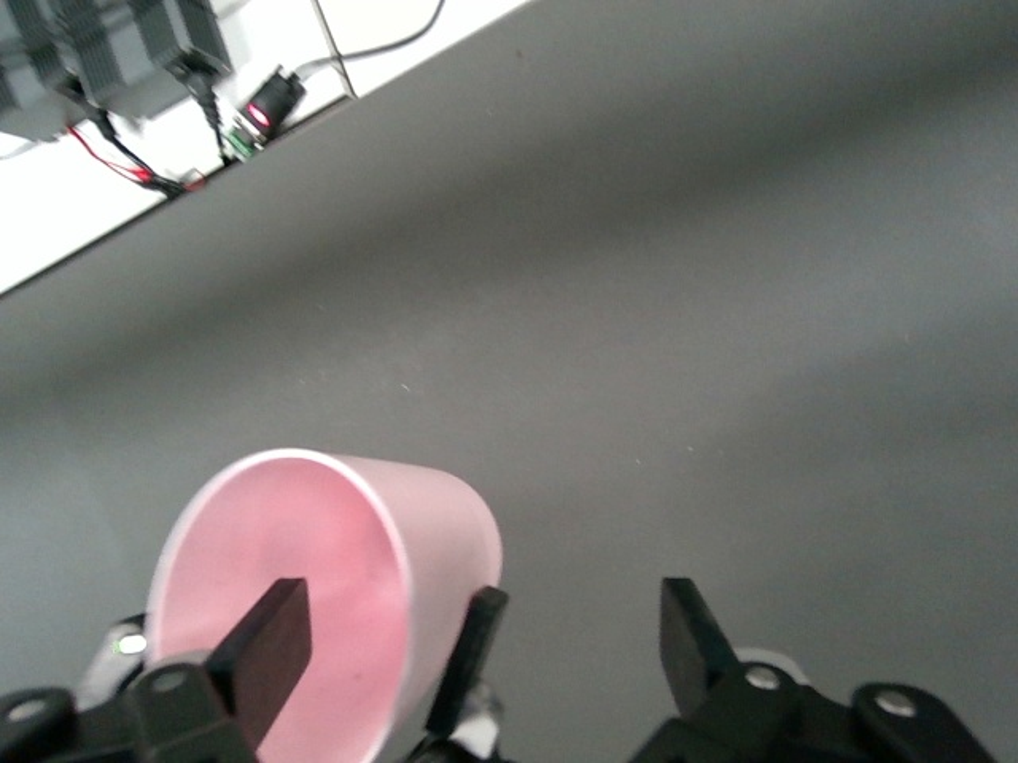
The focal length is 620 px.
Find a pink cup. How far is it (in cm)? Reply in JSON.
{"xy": [330, 531], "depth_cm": 20.1}
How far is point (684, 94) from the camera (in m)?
0.46
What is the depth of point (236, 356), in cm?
58.2
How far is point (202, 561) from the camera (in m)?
0.17
